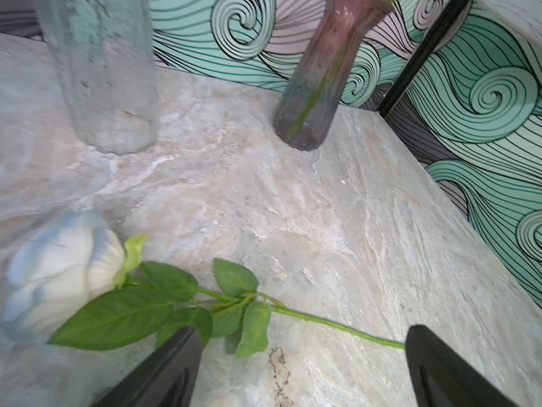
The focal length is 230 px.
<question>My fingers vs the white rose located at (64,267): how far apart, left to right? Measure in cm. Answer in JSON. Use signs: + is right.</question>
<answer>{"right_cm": -14}</answer>
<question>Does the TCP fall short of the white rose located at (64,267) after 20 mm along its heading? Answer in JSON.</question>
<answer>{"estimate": true}</answer>
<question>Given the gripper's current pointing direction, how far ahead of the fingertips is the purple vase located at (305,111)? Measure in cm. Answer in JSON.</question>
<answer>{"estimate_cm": 34}</answer>
